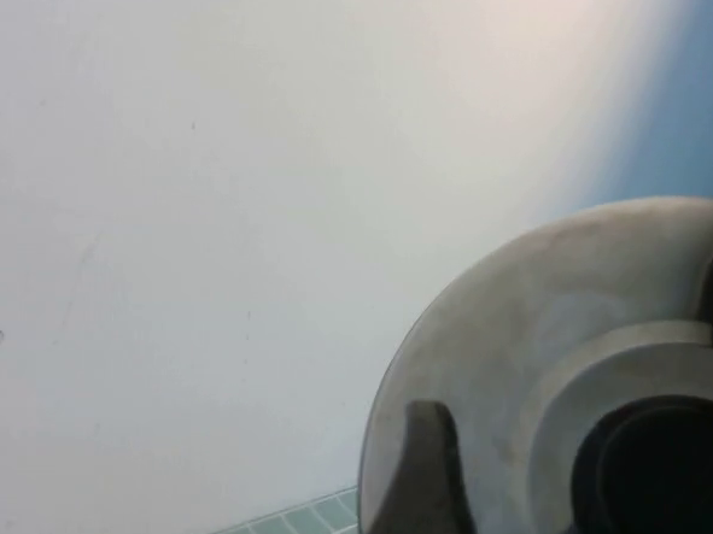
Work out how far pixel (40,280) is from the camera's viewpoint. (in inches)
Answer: 16.8 inches
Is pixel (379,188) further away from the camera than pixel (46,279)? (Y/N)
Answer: Y
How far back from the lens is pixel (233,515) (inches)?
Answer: 25.7 inches
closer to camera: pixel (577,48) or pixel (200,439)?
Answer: pixel (200,439)
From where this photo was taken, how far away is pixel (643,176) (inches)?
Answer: 35.6 inches
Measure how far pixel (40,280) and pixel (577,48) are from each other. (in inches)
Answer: 19.9 inches
